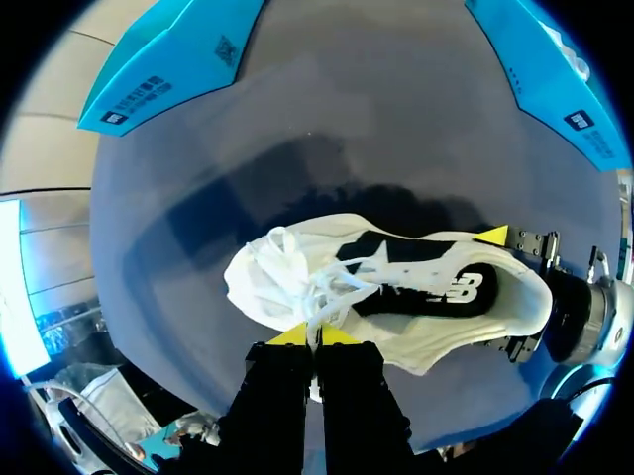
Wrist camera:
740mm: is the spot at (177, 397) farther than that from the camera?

Nope

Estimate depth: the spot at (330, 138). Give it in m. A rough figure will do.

Roughly 0.20m

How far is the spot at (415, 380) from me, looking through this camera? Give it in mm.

Roughly 213mm

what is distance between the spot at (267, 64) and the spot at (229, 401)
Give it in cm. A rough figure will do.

Roughly 56cm

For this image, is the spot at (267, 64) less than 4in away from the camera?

Nope

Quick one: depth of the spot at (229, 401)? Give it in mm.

Roughly 289mm

